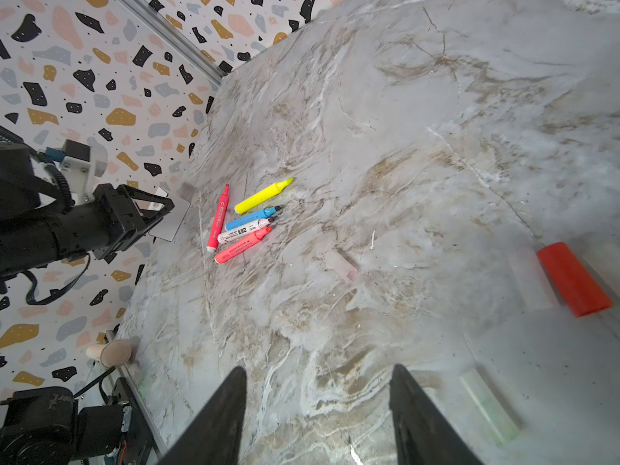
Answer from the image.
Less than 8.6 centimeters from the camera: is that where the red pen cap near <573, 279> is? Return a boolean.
false
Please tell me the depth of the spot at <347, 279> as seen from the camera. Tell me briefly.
The depth is 25.9 centimeters.
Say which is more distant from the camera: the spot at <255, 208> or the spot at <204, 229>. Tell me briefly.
the spot at <204, 229>
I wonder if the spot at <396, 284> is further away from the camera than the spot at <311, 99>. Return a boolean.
false
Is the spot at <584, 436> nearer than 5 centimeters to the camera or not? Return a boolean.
false
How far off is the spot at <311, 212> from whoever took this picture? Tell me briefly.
32.6 centimeters or so.
